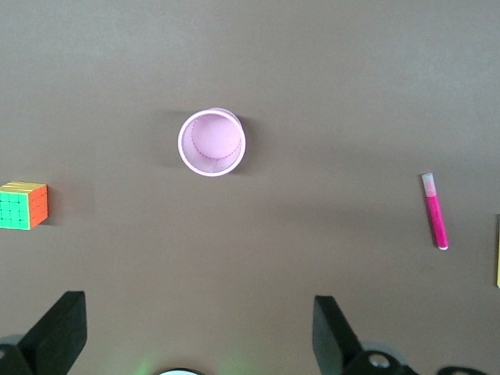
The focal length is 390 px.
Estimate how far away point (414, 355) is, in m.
0.678
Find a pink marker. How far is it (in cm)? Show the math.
Location: (436, 210)
Opposite edges: (426, 173), (442, 249)
Size in the image = √((442 − 426)² + (249 − 173)²) = 78 px
Real size ≈ 13.0 cm
Depth = focal length × real size ÷ size in the image = 390 × 13.0 ÷ 78 = 65.0 cm
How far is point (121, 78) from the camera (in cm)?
59.8
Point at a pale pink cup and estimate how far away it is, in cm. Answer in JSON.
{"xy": [212, 141], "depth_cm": 59.9}
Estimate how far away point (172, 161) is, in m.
0.623
